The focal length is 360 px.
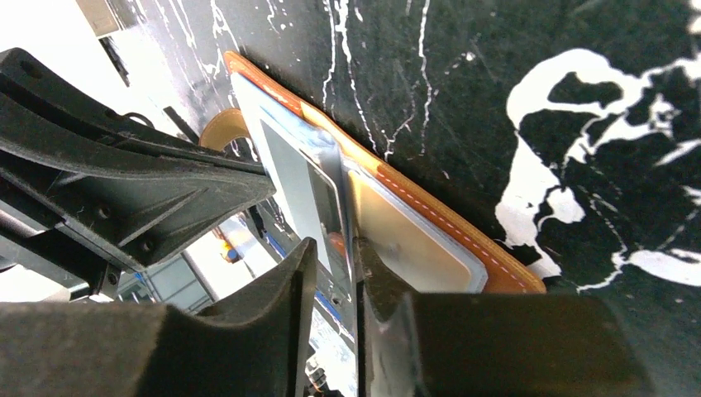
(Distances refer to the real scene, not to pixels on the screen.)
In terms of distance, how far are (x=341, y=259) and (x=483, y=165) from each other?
116 millimetres

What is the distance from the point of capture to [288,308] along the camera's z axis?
0.10 m

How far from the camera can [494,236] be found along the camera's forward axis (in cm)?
9.5

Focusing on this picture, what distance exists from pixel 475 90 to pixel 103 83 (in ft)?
2.19

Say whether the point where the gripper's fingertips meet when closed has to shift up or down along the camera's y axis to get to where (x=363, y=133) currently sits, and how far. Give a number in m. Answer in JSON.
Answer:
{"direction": "up", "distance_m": 0.040}

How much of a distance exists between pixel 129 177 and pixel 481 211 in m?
0.14

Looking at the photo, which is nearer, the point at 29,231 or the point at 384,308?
the point at 384,308

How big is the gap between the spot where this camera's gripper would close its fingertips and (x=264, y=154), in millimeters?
60

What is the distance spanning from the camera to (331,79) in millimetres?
115

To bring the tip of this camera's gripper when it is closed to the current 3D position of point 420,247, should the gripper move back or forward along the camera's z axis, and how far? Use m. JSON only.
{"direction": "back", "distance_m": 0.034}

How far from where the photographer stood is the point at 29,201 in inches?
5.40

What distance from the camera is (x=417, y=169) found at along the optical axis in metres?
0.11

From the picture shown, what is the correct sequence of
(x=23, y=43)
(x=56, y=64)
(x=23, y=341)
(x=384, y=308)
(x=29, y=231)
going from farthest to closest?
1. (x=56, y=64)
2. (x=23, y=43)
3. (x=29, y=231)
4. (x=384, y=308)
5. (x=23, y=341)

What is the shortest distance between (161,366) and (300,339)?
0.09 meters

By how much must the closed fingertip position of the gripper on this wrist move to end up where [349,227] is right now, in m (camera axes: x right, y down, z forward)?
(0.007, -0.007, 0.003)

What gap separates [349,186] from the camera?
134 millimetres

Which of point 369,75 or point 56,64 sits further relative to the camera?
point 56,64

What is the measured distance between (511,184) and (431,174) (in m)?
0.03

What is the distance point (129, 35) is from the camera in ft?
1.17

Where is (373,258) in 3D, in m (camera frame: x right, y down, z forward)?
(0.007, 0.018, 0.113)

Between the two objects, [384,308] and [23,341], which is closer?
[23,341]

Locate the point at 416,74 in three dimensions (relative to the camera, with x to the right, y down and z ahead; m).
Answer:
(0.015, -0.030, 0.085)

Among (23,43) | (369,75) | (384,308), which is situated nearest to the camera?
(384,308)

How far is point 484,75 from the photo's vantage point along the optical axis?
2.79 inches

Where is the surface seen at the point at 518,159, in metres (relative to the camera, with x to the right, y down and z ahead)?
(0.036, -0.009, 0.076)

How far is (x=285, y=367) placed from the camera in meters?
0.09

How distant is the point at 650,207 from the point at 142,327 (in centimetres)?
7.6
